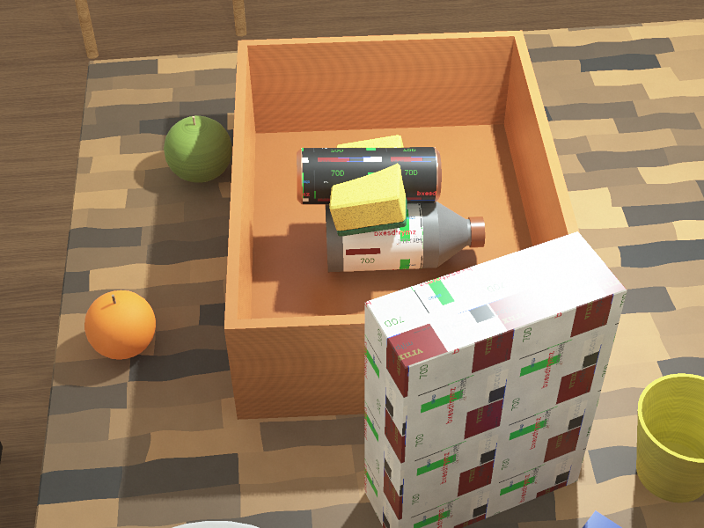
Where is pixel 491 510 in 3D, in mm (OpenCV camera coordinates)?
(111, 197, 845)

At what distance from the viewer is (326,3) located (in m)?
2.83

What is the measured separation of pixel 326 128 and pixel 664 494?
55.4 centimetres

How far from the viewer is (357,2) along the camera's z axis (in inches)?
111.71

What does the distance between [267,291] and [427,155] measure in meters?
0.20

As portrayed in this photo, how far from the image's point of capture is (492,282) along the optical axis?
71.2 cm

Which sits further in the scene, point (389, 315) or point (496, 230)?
point (496, 230)

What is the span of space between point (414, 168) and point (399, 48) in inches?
7.81

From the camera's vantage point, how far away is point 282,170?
1.15 m

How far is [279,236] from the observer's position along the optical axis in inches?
42.32

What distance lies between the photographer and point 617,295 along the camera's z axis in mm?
707

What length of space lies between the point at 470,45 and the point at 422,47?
0.05m

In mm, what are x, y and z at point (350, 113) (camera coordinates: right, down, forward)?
(-1, -167, 1177)

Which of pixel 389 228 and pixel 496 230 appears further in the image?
pixel 496 230

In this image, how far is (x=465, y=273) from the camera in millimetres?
719

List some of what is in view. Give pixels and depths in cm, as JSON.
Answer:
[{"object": "sponge", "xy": [370, 196], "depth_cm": 95.0}, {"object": "can", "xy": [364, 163], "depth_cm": 97.7}]

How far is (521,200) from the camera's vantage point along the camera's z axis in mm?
1109

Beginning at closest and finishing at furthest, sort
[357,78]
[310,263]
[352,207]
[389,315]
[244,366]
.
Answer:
[389,315] → [244,366] → [352,207] → [310,263] → [357,78]
